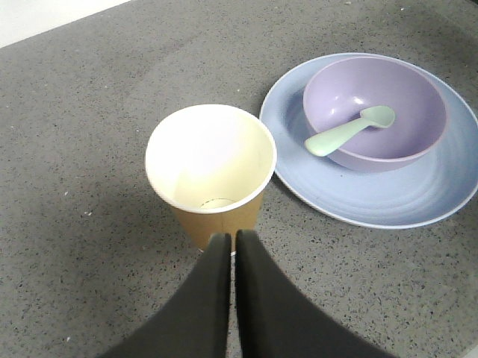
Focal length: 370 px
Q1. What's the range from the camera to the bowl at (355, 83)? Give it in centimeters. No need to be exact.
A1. In camera coordinates, the bowl at (355, 83) has a depth of 41 centimeters.

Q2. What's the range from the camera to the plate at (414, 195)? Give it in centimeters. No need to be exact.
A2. In camera coordinates, the plate at (414, 195) has a depth of 36 centimeters.

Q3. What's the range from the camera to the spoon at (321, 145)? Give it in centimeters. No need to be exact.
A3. In camera coordinates, the spoon at (321, 145) has a depth of 31 centimeters.

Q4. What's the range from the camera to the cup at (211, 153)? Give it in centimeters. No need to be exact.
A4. In camera coordinates, the cup at (211, 153) has a depth of 30 centimeters.

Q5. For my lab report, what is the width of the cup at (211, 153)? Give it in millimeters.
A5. The cup at (211, 153) has a width of 89 millimeters.

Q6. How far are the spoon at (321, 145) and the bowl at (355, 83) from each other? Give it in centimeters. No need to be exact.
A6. The direct distance between the spoon at (321, 145) and the bowl at (355, 83) works out to 13 centimeters.

